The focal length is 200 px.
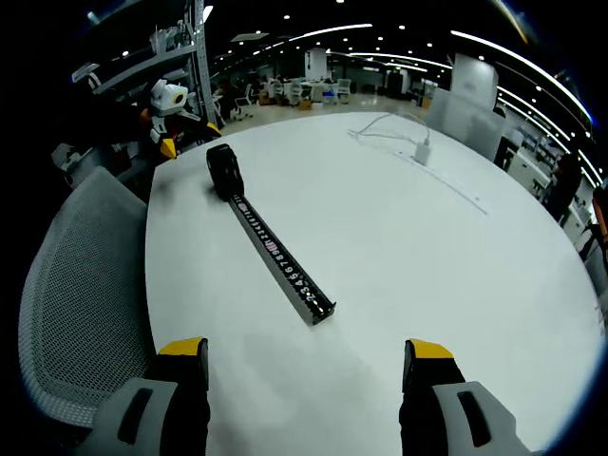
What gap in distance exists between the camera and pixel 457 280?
201 mm

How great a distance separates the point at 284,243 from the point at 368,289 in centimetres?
11.0

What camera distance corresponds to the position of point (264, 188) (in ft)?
1.050

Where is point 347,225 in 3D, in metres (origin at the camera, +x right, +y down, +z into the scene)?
(0.053, -0.021, 0.262)

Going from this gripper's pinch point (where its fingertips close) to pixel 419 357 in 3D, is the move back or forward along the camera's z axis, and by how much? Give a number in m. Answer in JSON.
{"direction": "back", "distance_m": 0.044}

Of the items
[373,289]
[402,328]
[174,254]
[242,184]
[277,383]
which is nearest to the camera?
[277,383]

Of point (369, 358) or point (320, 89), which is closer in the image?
point (369, 358)

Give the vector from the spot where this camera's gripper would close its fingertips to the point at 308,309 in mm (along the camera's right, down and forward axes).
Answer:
(-3, 0, 52)

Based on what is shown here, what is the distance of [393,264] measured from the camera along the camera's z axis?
0.724ft

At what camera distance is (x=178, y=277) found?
203 mm

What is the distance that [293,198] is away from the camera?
0.302 m

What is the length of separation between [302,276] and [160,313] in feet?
0.553

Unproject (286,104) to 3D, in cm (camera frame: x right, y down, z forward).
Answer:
(-44.7, -294.3, 359.5)

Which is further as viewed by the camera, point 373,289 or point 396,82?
point 396,82

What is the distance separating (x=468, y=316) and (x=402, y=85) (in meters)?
6.026

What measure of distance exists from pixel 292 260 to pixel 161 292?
0.541 feet

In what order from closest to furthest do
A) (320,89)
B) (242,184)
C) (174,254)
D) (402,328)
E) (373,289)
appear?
(402,328) < (373,289) < (174,254) < (242,184) < (320,89)

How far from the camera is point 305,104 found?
3.360m

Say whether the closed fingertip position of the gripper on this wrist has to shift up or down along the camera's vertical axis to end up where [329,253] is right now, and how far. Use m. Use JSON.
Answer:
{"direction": "up", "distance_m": 0.048}

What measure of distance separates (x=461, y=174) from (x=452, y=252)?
335mm

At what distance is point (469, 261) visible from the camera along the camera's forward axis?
0.720 feet

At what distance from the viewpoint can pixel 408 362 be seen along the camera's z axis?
8.4 centimetres

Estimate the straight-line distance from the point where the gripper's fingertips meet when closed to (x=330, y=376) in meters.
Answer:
0.057

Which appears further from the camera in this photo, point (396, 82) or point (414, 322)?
point (396, 82)

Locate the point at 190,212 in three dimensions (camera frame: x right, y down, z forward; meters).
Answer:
(-0.189, -0.047, 0.284)

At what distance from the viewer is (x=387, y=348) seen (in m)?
0.156

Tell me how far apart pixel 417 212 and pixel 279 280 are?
0.238 metres
